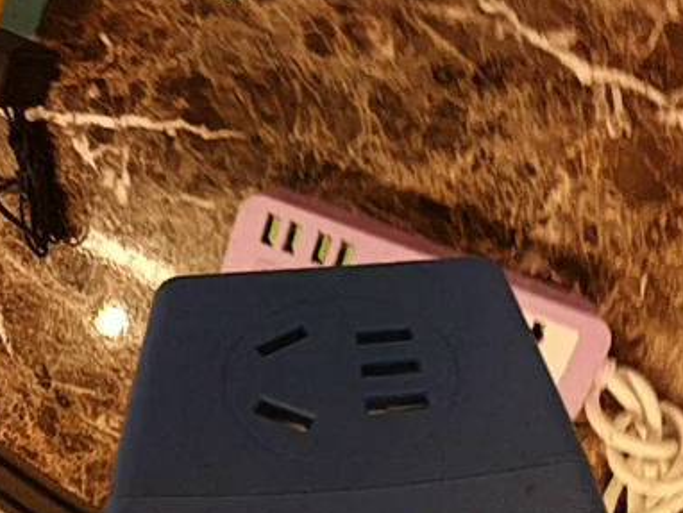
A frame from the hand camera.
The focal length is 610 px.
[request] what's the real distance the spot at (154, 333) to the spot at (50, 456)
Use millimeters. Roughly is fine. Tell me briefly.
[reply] Roughly 309 mm in a straight line.
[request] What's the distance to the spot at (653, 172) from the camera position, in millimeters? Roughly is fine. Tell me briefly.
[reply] I'd say 237 mm.
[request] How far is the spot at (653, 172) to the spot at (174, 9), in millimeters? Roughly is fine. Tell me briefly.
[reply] 227 mm
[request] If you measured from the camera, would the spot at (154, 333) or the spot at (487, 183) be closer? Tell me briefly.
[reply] The spot at (154, 333) is nearer.
